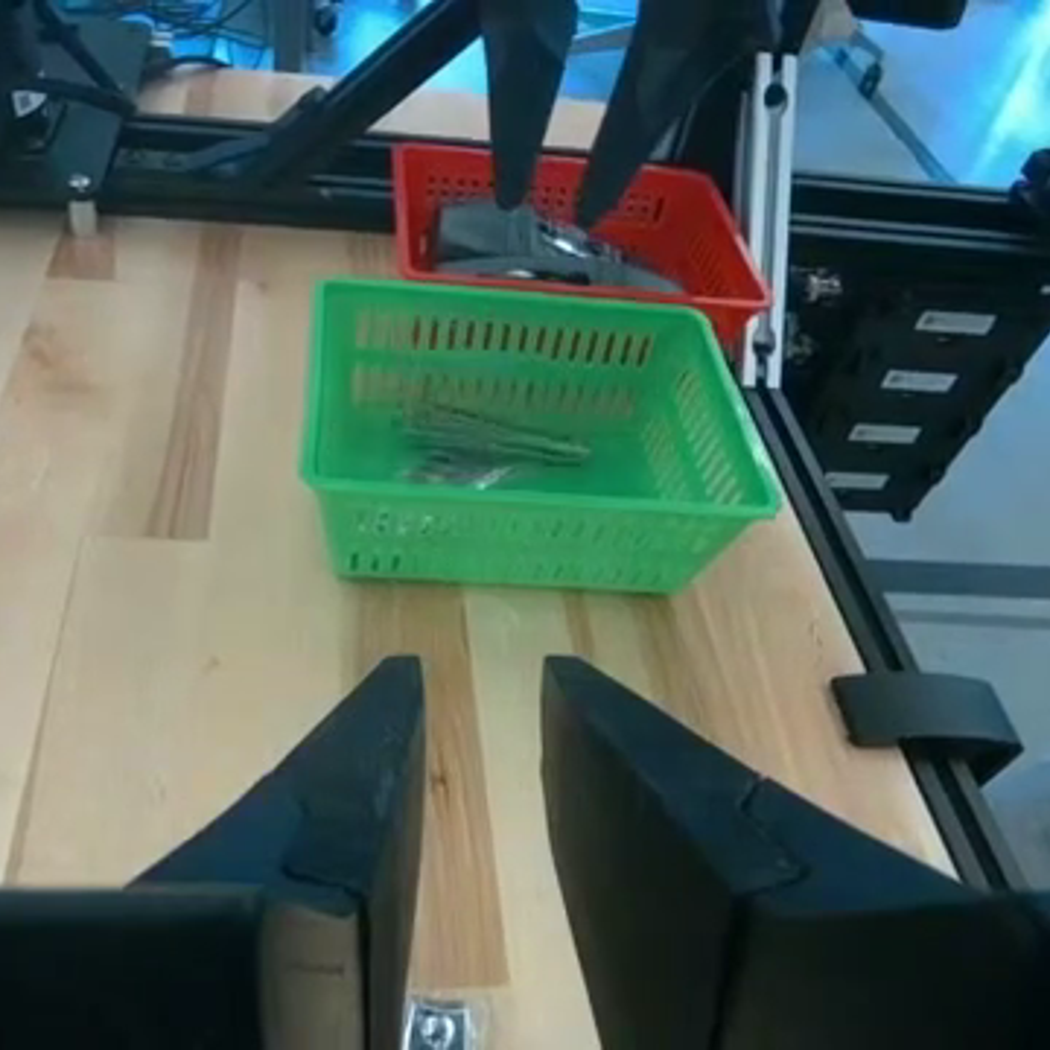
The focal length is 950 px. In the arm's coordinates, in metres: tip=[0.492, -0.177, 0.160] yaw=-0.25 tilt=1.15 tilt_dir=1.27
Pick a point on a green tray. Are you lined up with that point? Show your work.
Green tray: at (587, 368)
Spot straight below the gripper: below the image
Offset right in the image ~ 0.074 m
Offset up in the image ~ 0.254 m
Image right, in the arm's axes = (cos(yaw), sin(yaw)) = (cos(-0.25), sin(-0.25)) = (0.969, -0.247)
Image up, in the arm's axes = (-sin(yaw), cos(yaw)) = (0.247, 0.969)
Move = offset right * image right + offset up * image up = 0.074 * (0.969, -0.247) + 0.254 * (0.247, 0.969) = (0.134, 0.228) m
Goal = tip + move = (0.492, -0.177) + (0.134, 0.228) = (0.626, 0.051) m
Length of the move = sqrt(0.134**2 + 0.228**2) = 0.264 m
Lined up (within 0.02 m)? 0.264 >= 0.02, so no
